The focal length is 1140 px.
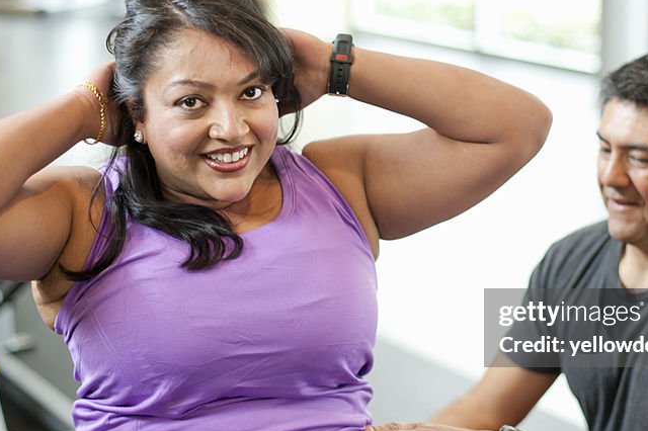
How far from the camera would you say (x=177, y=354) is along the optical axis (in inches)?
54.2

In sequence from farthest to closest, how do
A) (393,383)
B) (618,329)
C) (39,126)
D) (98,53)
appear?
(98,53) > (393,383) > (618,329) > (39,126)

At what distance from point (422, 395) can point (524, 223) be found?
54.5 inches

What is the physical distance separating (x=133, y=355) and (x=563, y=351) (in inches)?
27.0

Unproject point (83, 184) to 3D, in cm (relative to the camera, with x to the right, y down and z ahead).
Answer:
(-31, -4, 149)

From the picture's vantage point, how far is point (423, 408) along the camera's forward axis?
9.59 feet

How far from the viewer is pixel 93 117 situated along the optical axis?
1.45 m

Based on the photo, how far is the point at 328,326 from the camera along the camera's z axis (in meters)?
1.43

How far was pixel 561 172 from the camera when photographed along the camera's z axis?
479 cm

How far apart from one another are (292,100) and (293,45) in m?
0.07

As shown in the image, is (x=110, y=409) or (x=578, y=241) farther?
(x=578, y=241)

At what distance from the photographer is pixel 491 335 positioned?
1996 millimetres

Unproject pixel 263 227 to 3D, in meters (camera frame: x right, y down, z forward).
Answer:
(-0.08, 0.02, 1.49)

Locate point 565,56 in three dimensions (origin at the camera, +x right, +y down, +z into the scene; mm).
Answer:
(1404, -928, 6539)

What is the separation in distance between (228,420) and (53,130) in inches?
16.4

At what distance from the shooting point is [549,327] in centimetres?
175

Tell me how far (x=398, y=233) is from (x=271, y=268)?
0.87 feet

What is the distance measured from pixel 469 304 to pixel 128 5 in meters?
2.25

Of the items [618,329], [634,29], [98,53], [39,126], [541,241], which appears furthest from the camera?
[98,53]

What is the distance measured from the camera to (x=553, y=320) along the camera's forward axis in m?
1.74

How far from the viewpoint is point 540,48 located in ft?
21.8

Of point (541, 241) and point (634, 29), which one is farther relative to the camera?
point (634, 29)
